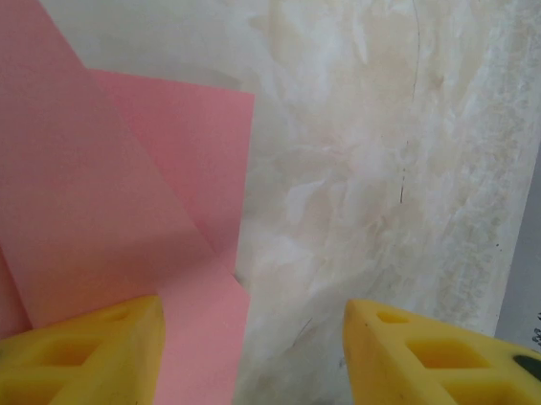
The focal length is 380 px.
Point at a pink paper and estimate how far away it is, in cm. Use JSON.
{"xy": [95, 232], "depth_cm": 8.0}
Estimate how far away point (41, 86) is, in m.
0.068
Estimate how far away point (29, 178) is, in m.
0.069
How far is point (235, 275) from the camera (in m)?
0.116
